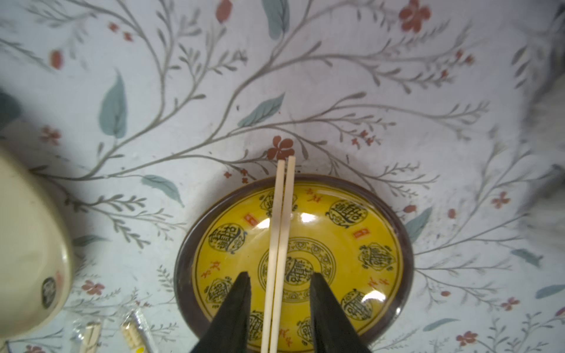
The lateral offset of the yellow plate @ (348, 241) from the gripper fingertips is five centimetres right.
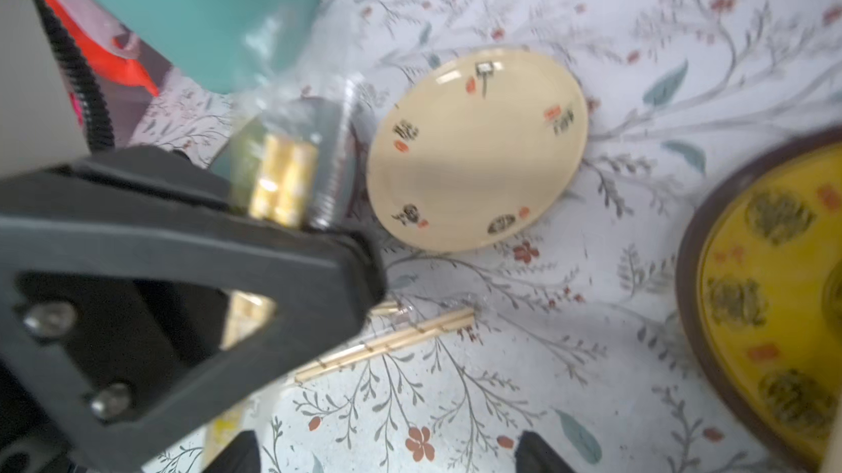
The lateral offset of the yellow plate @ (478, 147) from the gripper fingertips is six centimetres right.
